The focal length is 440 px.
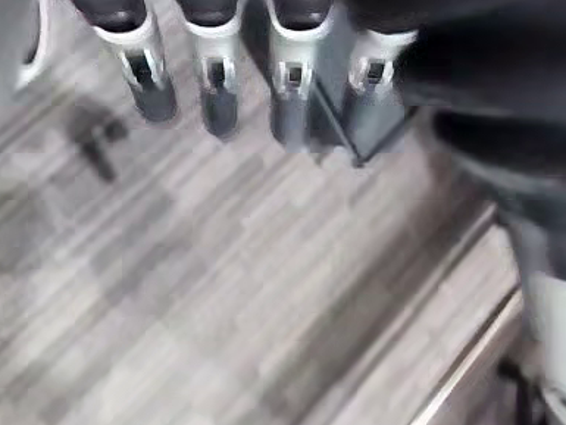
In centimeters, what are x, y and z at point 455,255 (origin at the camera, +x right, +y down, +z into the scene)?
(39.4, 9.9, 102.4)

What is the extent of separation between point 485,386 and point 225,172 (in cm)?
98.8

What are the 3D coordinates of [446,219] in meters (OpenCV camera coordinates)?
(0.357, 0.018, 0.982)

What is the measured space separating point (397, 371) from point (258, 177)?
0.601 metres

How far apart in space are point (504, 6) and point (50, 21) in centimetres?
60.8

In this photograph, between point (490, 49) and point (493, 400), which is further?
point (493, 400)

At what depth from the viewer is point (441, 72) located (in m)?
0.085

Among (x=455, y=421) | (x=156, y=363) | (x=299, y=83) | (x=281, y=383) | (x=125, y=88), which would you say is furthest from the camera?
(x=455, y=421)

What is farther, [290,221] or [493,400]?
[493,400]

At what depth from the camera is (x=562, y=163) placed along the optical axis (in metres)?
0.080

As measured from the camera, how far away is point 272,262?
0.789m

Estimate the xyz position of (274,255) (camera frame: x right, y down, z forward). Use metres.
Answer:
(-0.014, 0.076, 0.786)

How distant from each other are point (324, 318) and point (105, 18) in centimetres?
82.4

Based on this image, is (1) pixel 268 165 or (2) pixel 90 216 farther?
(1) pixel 268 165

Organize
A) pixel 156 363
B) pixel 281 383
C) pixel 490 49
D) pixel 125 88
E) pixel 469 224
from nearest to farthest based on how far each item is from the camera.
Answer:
1. pixel 490 49
2. pixel 125 88
3. pixel 156 363
4. pixel 281 383
5. pixel 469 224

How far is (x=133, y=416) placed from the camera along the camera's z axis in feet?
2.368

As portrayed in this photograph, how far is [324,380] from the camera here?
3.009 ft

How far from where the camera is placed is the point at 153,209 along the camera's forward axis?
66.5cm

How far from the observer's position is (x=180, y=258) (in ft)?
2.301

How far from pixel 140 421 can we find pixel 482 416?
38.80 inches

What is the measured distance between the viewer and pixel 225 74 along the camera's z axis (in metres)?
0.142

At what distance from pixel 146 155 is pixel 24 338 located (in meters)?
0.309

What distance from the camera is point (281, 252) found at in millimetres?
794
